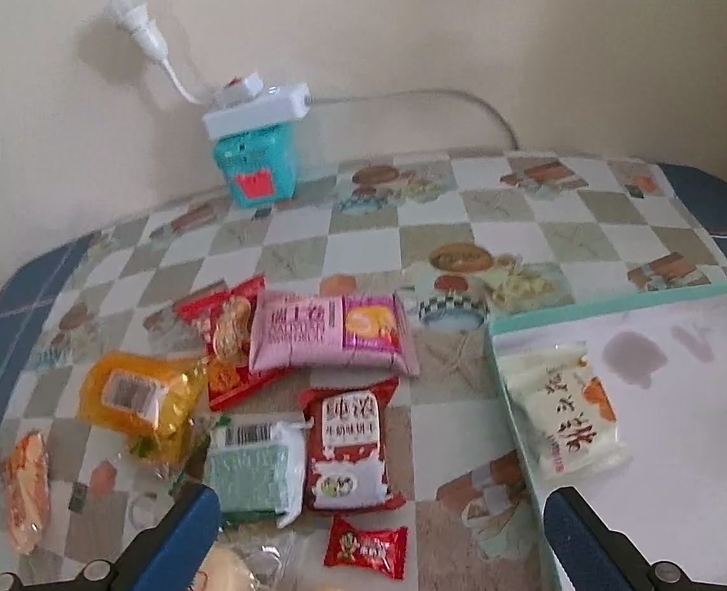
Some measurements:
real distance the red-and-white packet at 350,446 to the small red candy at 366,551: 2.2 in.
farther from viewpoint the small red candy at 366,551 vs the shallow teal-rimmed box at 505,370: The shallow teal-rimmed box.
the white power strip at 258,114 camera distance: 14.3 in.
the white packet at 566,411 z-depth: 7.4 in.
the yellow bag at 137,398 distance from the shallow teal-rimmed box at 505,370: 8.7 in.
the pink packet at 334,332 depth beyond the green-white packet at 257,465: 2.0 in.
the yellow bag at 137,398 camera distance: 7.7 in.
